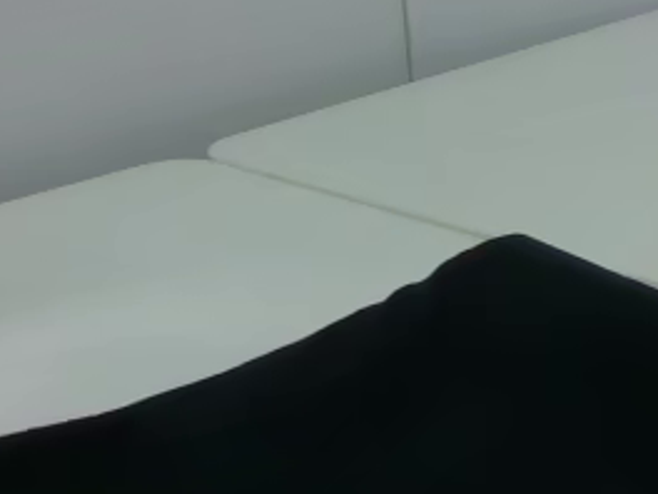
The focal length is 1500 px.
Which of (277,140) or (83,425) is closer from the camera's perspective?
(83,425)

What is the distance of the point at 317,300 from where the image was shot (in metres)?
0.589

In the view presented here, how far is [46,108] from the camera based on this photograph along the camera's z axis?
2.752 feet

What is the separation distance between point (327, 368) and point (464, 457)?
0.081 meters

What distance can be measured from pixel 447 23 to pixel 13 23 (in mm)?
292

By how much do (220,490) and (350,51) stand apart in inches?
21.35

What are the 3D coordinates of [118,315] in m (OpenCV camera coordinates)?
(-0.084, 0.027, 0.600)

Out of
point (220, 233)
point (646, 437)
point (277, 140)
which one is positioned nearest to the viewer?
point (646, 437)

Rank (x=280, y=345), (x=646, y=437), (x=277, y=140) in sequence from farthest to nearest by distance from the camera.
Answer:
1. (x=277, y=140)
2. (x=280, y=345)
3. (x=646, y=437)

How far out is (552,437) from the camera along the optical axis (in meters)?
0.446

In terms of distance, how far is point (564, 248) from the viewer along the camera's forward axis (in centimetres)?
60.9

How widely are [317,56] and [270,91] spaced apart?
1.52 inches

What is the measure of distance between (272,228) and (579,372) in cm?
22.9

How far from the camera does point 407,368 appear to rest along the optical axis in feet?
1.633

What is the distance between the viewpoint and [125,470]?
44.6 cm

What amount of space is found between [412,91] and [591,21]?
7.40 inches

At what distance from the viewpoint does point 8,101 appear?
0.826 m

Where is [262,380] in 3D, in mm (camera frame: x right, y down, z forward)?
(-22, 44, 498)

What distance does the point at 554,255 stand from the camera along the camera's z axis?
58.1 cm

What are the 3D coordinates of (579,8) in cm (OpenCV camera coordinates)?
(17.0, -16.2, 102.4)

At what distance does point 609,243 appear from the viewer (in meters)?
0.611

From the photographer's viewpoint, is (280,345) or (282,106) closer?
(280,345)

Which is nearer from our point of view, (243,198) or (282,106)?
(243,198)
